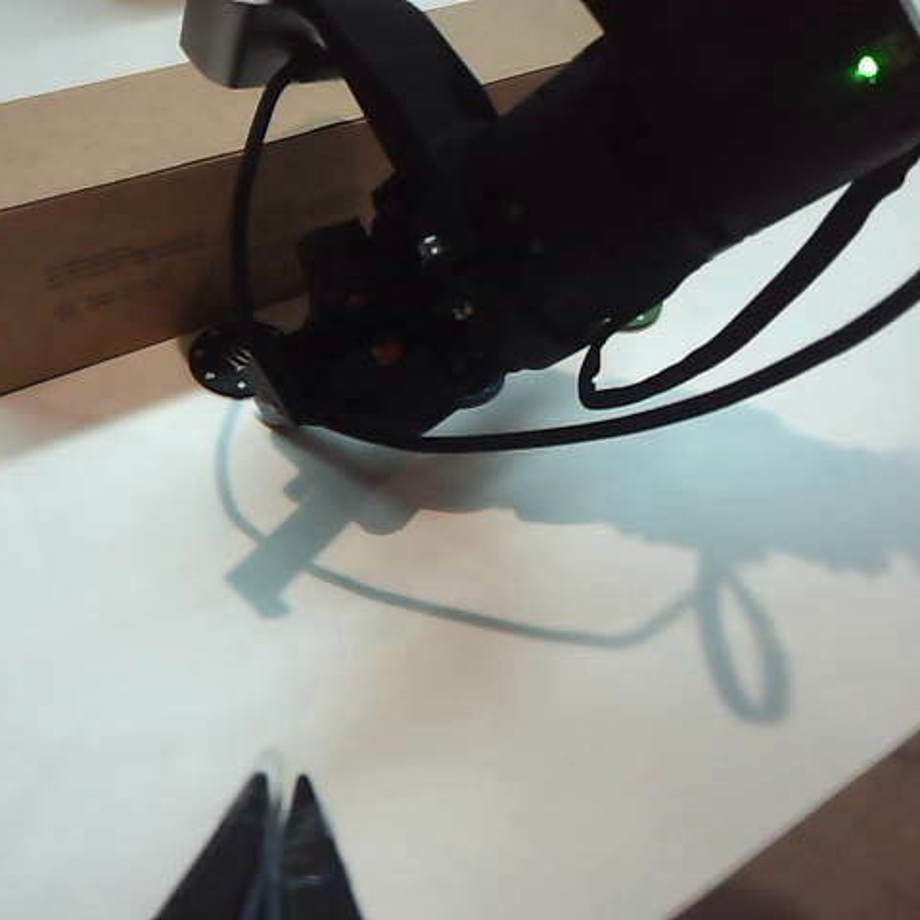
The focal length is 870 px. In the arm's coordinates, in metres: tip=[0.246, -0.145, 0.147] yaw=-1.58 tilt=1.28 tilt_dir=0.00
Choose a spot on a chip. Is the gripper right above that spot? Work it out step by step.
Chip: at (227, 357)
Spot straight below the gripper: below the image
Offset right in the image ≈ -0.044 m
Offset up in the image ≈ 0.208 m
Image right, in the arm's axes = (cos(yaw), sin(yaw)) = (cos(-1.58), sin(-1.58)) = (-0.009, -1.000)
Image up, in the arm's axes = (-sin(yaw), cos(yaw)) = (1.000, -0.009)
Move = offset right × image right + offset up × image up = -0.044 × (-0.009, -1.000) + 0.208 × (1.000, -0.009) = (0.208, 0.042) m
New position = tip + move = (0.246, -0.145) + (0.208, 0.042) = (0.454, -0.103) m
Distance to move = √(0.208² + 0.042²) = 0.212 m
Lined up (within 0.02 m)? 0.212 ≥ 0.02, so no
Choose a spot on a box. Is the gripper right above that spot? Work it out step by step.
Box: at (98, 213)
Spot straight below the gripper: below the image
Offset right in the image ≈ -0.078 m
Offset up in the image ≈ 0.207 m
Image right, in the arm's axes = (cos(yaw), sin(yaw)) = (cos(-1.58), sin(-1.58)) = (-0.009, -1.000)
Image up, in the arm's axes = (-sin(yaw), cos(yaw)) = (1.000, -0.009)
Move = offset right × image right + offset up × image up = -0.078 × (-0.009, -1.000) + 0.207 × (1.000, -0.009) = (0.208, 0.076) m
New position = tip + move = (0.246, -0.145) + (0.208, 0.076) = (0.454, -0.069) m
Distance to move = √(0.208² + 0.076²) = 0.221 m
Lined up (within 0.02 m)? 0.221 ≥ 0.02, so no
